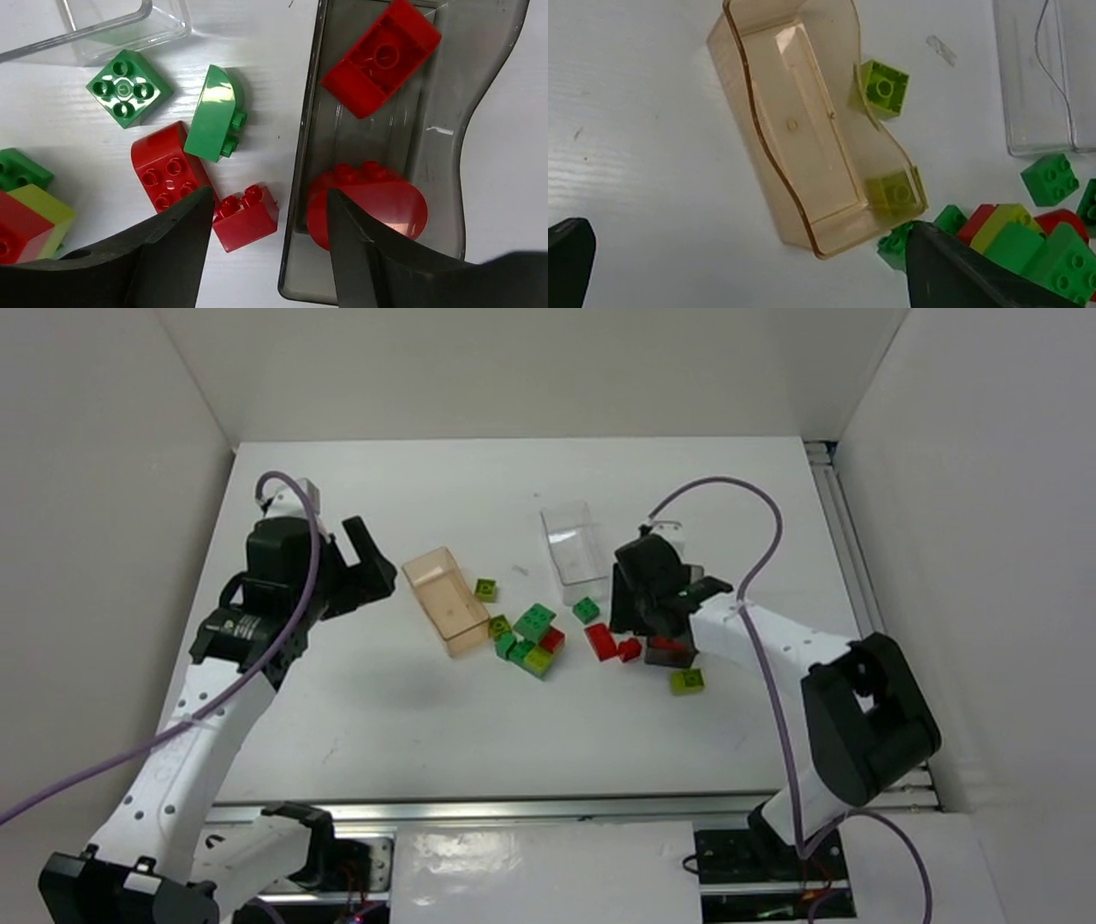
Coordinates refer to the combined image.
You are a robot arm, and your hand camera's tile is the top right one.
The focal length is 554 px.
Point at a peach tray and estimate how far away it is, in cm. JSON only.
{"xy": [789, 112], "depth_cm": 38.5}
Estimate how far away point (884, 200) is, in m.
0.38
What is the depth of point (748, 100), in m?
0.35
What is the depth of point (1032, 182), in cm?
43.6
